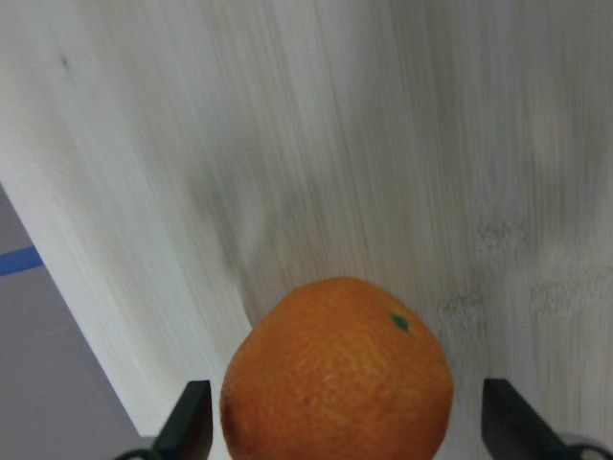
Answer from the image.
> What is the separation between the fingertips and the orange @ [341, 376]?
About 44 millimetres.
